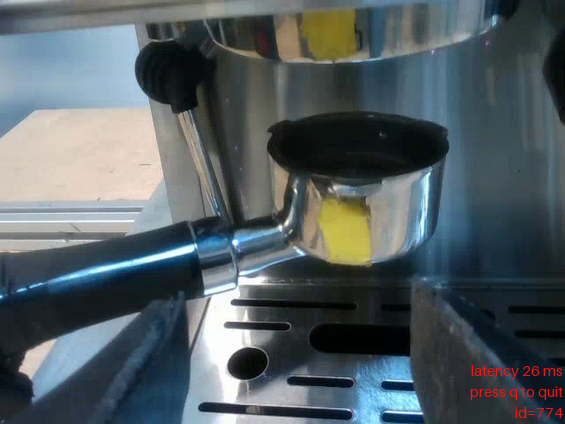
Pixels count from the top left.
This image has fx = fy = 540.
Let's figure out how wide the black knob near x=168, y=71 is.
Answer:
About 2.7 centimetres.
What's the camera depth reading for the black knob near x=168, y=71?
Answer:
About 22.9 centimetres.
